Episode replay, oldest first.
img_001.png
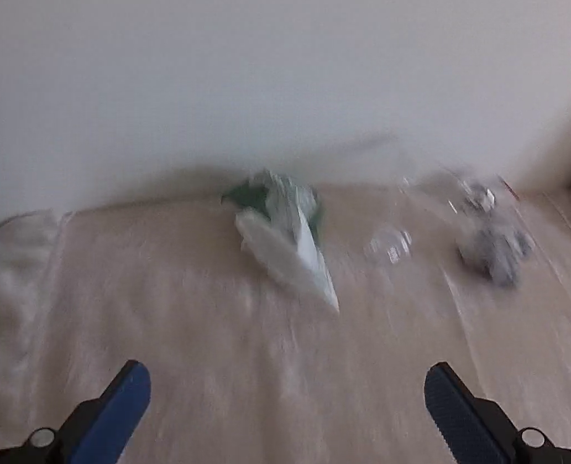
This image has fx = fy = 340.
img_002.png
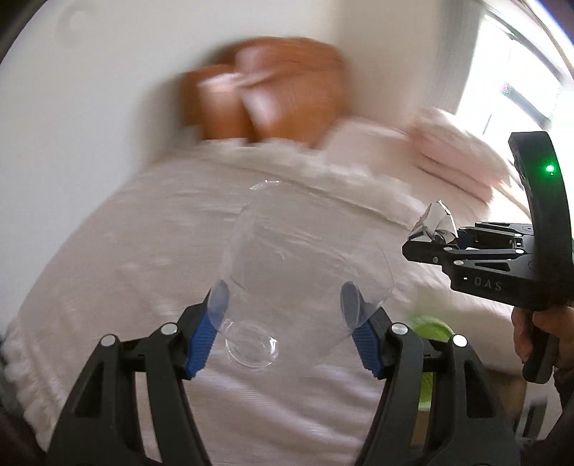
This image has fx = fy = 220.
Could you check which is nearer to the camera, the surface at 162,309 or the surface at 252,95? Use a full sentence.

For the surface at 162,309 versus the surface at 252,95, closer to the camera is the surface at 162,309.

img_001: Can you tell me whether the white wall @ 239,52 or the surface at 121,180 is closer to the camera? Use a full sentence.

Between the white wall @ 239,52 and the surface at 121,180, the one that comes first in depth is the white wall @ 239,52.

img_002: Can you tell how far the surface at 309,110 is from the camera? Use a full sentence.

The depth of the surface at 309,110 is 84.9 centimetres.

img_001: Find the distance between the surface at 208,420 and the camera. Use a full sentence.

In camera coordinates, the surface at 208,420 has a depth of 15.8 centimetres.

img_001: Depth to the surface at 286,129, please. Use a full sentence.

The surface at 286,129 appears at a camera distance of 25.4 centimetres.

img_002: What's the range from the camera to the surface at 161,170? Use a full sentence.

The depth of the surface at 161,170 is 44.4 centimetres.

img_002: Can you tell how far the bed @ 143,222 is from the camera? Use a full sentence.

From where the picture was taken, the bed @ 143,222 is about 33.1 centimetres away.

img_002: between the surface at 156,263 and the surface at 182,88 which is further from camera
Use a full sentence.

Measured from the camera, the farther of the surface at 156,263 and the surface at 182,88 is the surface at 182,88.

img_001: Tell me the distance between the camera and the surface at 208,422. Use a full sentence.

The camera is separated from the surface at 208,422 by 15.8 centimetres.

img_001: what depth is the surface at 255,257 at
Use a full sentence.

The surface at 255,257 lies at roughly 23.7 centimetres from the camera.

